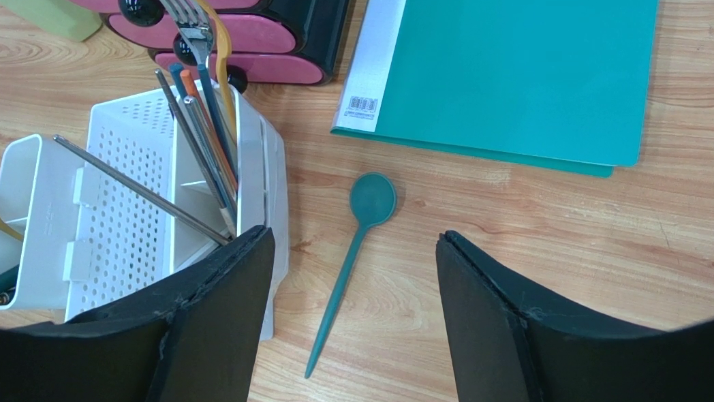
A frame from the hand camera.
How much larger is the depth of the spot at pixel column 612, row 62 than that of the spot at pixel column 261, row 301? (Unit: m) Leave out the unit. 0.193
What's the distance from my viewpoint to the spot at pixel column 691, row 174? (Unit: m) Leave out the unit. 0.318
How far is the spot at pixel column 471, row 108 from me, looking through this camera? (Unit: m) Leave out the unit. 0.361
